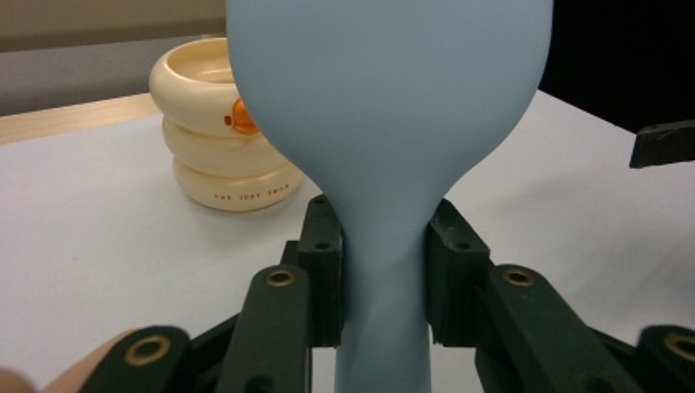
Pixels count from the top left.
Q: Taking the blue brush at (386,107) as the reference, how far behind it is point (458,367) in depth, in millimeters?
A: 125
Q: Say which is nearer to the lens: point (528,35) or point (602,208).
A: point (528,35)
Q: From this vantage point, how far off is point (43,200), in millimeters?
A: 257
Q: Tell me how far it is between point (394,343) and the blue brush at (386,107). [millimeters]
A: 57
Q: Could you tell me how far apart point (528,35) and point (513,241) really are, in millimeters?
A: 238
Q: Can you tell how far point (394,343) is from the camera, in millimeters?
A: 88
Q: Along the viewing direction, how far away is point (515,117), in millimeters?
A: 81
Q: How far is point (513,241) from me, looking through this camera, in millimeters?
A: 279
